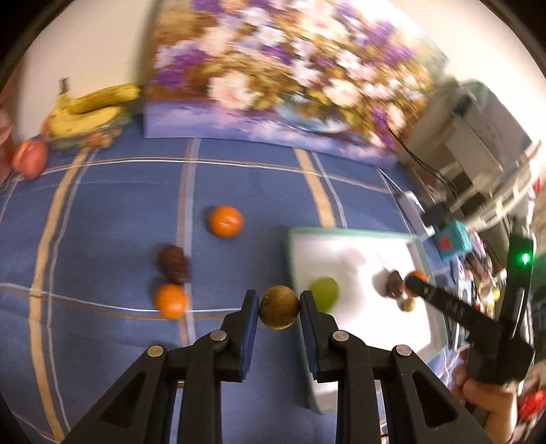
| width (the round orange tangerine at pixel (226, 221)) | 4.1 cm |
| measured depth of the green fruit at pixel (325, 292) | 22.6 cm |
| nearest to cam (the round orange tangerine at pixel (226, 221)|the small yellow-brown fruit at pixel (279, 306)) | the small yellow-brown fruit |
